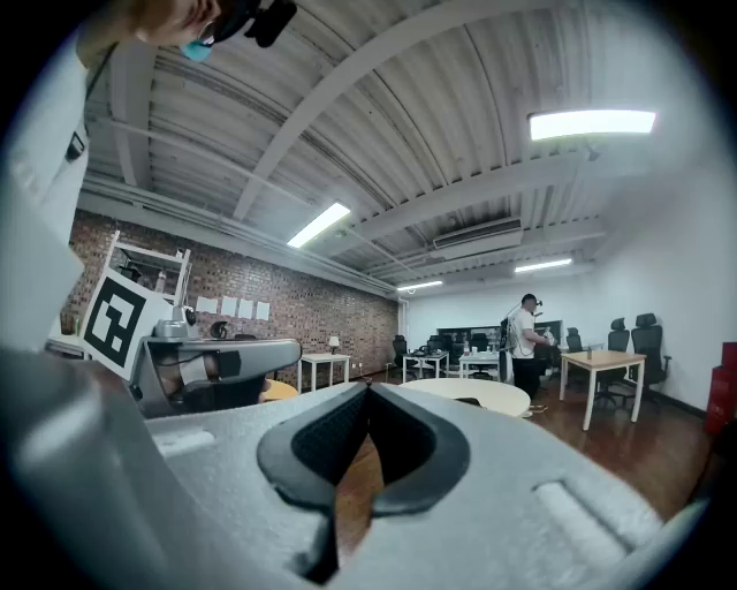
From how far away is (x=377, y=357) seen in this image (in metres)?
4.806

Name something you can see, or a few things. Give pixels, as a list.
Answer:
- white table (472,394)

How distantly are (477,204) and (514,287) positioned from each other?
3103mm

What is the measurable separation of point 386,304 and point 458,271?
242.5 centimetres

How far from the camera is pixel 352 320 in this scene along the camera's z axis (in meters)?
4.257

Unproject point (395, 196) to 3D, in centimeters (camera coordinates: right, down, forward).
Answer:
(32.3, -136.4, 218.2)

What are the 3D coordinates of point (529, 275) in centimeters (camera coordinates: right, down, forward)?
(387.5, -48.1, 339.4)

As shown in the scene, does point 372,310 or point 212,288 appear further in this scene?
point 372,310

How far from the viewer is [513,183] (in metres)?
1.371

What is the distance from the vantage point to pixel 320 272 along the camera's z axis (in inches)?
137.96

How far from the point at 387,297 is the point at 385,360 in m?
1.951

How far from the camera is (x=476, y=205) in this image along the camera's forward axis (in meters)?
2.173

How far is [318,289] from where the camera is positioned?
357.2 cm

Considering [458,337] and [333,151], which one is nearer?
[333,151]

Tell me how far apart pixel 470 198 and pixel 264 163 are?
2.220 meters

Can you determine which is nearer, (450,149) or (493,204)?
(450,149)

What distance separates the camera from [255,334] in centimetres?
245.4

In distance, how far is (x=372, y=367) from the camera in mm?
4590
